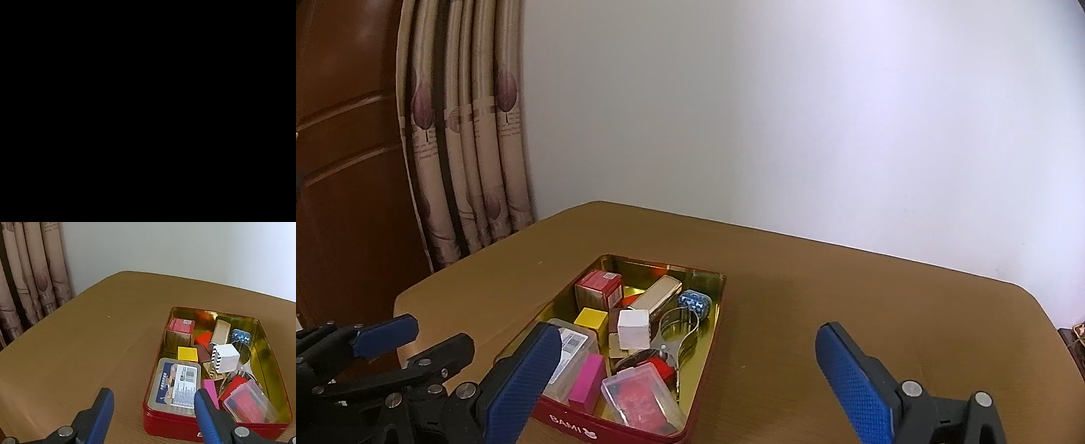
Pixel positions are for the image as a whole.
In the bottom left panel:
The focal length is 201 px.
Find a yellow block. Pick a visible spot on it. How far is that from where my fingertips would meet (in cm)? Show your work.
Where the fingertips would meet: at (153, 389), depth ≈ 13.1 cm
Yellow block: at (187, 354), depth ≈ 30.3 cm
Ahead = object depth - fingertip depth = 30.3 - 13.1 = 17.2 cm
Right of the fingertips ≈ 5.2 cm
Down from the fingertips ≈ -0.9 cm
Straight-line distance = sqrt(ahead^2 + right^2 + down^2) = sqrt(17.2^2 + 5.2^2 + (-0.9)^2) = 18.0 cm
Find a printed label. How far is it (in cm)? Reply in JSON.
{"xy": [177, 384], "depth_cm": 25.3}
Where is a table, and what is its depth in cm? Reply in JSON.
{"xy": [78, 354], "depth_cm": 35.9}
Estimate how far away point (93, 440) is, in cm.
7.4
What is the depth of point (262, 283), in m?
0.58
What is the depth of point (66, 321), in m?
0.46
